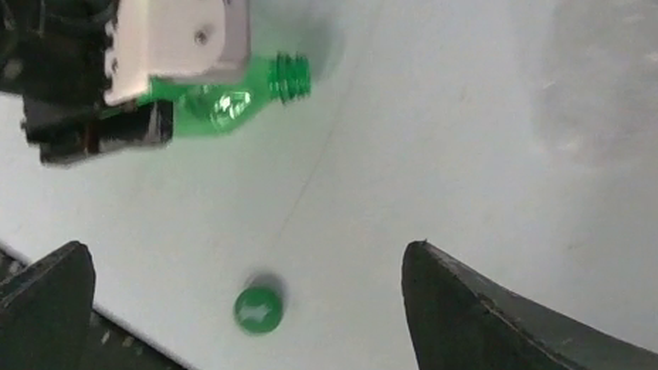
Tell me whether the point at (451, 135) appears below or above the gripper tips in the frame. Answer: above
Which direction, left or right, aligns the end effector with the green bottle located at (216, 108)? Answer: left
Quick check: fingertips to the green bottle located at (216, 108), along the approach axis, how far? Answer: 17.6 cm
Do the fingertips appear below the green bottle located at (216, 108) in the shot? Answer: yes
